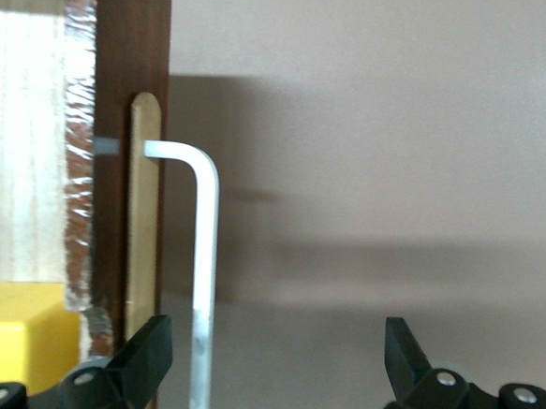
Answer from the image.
<question>How far would the fingers have to move in a straight line to touch the pale wood tray at (28, 146)?
Options: 108.4 cm | 57.4 cm | 16.1 cm | 30.4 cm</question>
<answer>16.1 cm</answer>
<question>Relative to the gripper's current aim, how far over and up or down is the white handle at (204, 269)?
Options: right: 3.1 cm / down: 2.9 cm | right: 3.1 cm / up: 2.9 cm | left: 3.1 cm / up: 2.9 cm | left: 3.1 cm / down: 2.9 cm</question>
<answer>left: 3.1 cm / up: 2.9 cm</answer>
<question>Is the yellow block at (34, 338) less than 4 cm away from the gripper tips or not?
Options: Yes | No</question>
<answer>No</answer>
